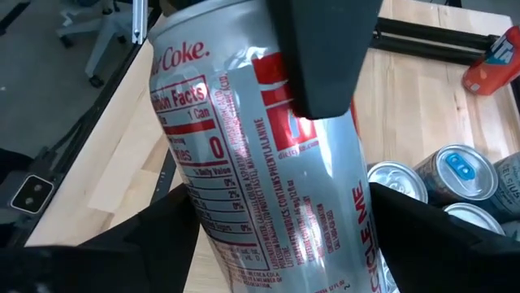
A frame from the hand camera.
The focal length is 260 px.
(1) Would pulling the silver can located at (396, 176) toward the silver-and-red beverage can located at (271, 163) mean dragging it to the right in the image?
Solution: no
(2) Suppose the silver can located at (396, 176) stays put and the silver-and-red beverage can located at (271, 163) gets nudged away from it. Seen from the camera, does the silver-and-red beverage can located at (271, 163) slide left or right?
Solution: left
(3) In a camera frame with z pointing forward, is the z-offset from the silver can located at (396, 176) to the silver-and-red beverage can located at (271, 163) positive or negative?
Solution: negative
